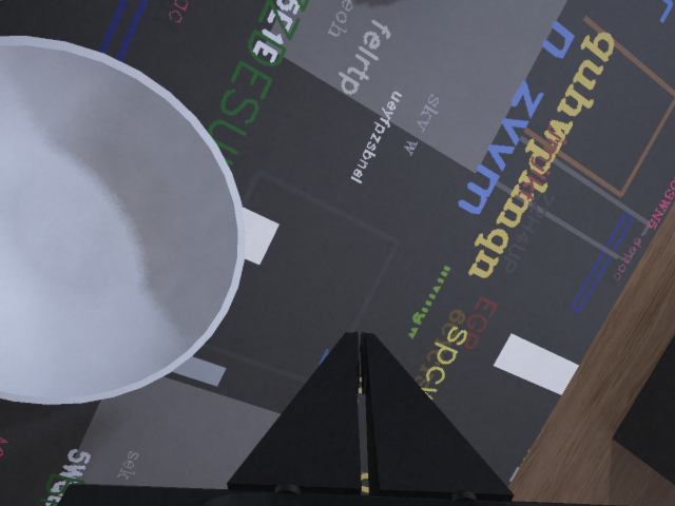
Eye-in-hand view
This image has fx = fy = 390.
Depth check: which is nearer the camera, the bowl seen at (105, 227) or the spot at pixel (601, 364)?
The bowl seen at (105, 227), by the look of it.

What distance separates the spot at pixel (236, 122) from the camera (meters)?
The depth is 0.184m.

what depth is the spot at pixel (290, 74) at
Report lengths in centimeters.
It's about 18.5cm away.

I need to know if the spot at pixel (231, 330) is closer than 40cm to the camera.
Yes.

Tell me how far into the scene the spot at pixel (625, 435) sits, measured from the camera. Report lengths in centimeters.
It's roughly 118.0cm from the lens.

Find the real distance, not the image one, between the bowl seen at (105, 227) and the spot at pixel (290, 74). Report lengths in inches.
It comes to 4.3in.

